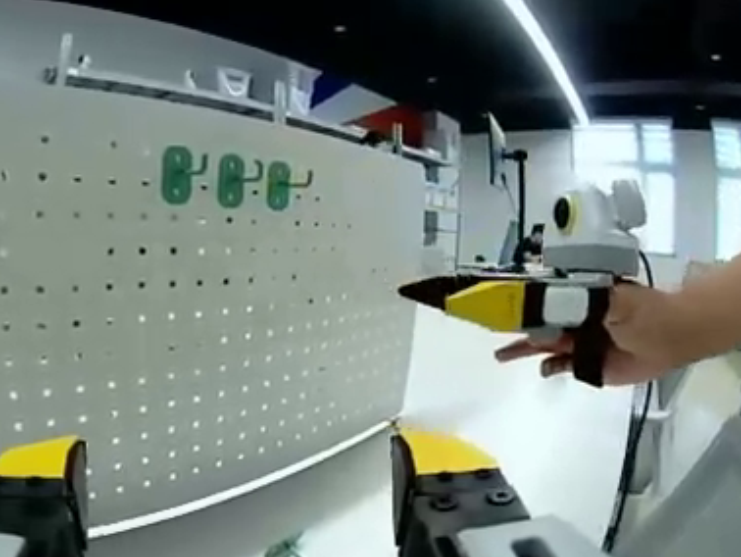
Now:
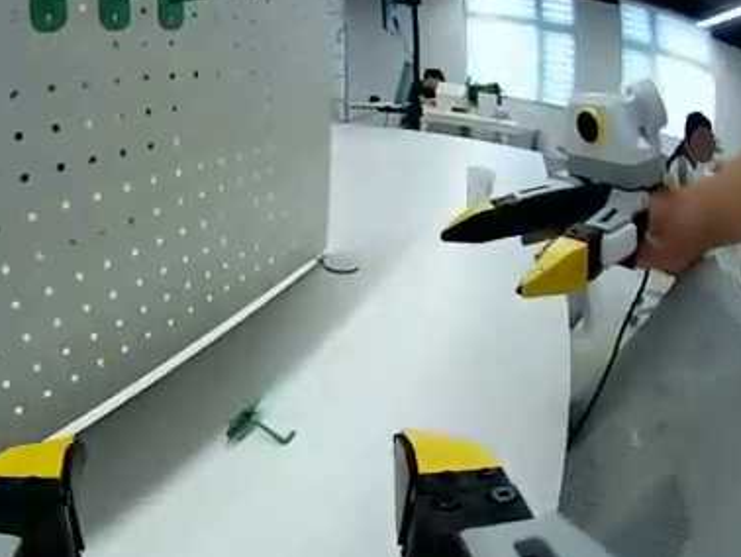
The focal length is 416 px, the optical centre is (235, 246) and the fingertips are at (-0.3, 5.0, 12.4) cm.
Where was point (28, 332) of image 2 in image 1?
[87, 417]
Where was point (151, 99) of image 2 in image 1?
[255, 268]
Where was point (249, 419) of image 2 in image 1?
[288, 548]
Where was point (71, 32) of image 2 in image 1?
[193, 206]
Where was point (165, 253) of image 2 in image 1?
[247, 399]
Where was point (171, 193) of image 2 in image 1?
[261, 349]
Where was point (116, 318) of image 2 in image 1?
[193, 442]
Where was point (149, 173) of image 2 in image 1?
[245, 330]
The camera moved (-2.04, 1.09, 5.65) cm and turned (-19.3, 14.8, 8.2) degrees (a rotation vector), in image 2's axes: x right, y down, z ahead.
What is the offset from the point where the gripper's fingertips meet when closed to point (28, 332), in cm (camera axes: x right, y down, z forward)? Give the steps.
In image 1: (87, 417)
Lens distortion: too large to triangulate
Estimated depth: about 24.9 cm
Right of the camera: about -13.8 cm
Down from the camera: about 5.7 cm
From the fingertips = (right, down, depth) - fingertips = (-13.8, 5.7, 24.9) - (-0.3, 5.0, 12.4) = (-13.5, 0.7, 12.5) cm
Between the fingers? no
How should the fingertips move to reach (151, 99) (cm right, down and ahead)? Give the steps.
In image 1: (255, 268)
Lens distortion: too large to triangulate
Estimated depth: about 28.6 cm
Right of the camera: about -6.1 cm
Down from the camera: about -10.8 cm
From the fingertips = (right, down, depth) - fingertips = (-6.1, -10.8, 28.6) - (-0.3, 5.0, 12.4) = (-5.8, -15.8, 16.2) cm
Between the fingers? no
